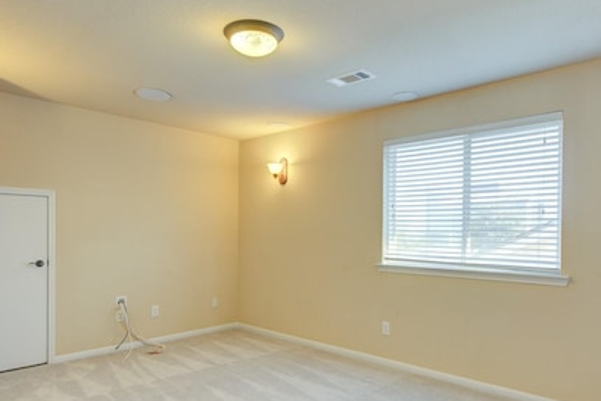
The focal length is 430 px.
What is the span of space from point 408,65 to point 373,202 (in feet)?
5.12

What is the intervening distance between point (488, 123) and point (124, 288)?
4105 millimetres

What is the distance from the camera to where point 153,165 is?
5134mm

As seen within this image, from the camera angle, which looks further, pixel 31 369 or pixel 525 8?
pixel 31 369

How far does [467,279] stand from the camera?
3671 mm

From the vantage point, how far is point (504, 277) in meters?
3.45

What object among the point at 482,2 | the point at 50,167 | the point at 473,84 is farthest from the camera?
the point at 50,167

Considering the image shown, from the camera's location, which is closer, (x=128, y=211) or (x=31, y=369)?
(x=31, y=369)

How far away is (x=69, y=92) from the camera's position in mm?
4018

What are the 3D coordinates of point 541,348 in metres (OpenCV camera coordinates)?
(1.89, 1.17, 3.22)

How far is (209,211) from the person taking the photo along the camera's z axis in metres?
5.67

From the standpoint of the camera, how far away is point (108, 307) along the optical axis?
4639mm

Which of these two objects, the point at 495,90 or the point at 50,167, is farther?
the point at 50,167

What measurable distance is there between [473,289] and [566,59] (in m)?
1.89

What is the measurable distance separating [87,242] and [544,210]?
14.3ft

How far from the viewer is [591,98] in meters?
3.15

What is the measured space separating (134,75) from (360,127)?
2256mm

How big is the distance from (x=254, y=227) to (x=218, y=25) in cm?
334

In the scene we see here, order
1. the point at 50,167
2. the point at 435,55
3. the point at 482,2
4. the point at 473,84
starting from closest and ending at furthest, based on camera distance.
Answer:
the point at 482,2 → the point at 435,55 → the point at 473,84 → the point at 50,167

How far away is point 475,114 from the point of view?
12.3ft

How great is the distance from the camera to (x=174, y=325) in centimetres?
519

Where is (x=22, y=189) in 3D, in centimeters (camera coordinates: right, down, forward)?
(-266, -9, 415)

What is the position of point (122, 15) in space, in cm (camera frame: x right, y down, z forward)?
(-104, -107, 262)
